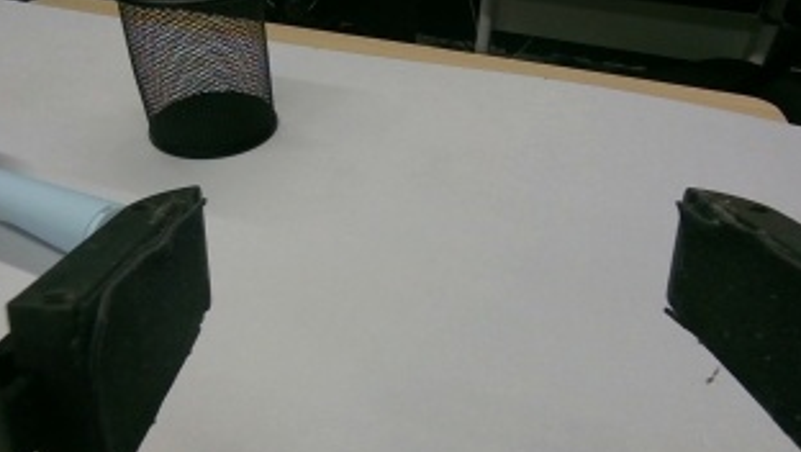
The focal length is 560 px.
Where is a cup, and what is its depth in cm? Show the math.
Position in the image: (196, 52)
Opposite edges: (134, 73), (266, 40)
Apparent size = √((266 - 134)² + (73 - 40)²) = 136 px
Physical size ≈ 7.8 cm
Depth = focal length × physical size / apparent size = 560 × 7.8 / 136 = 32.1 cm
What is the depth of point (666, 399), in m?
0.212
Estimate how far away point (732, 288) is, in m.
0.083
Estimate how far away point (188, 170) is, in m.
0.331
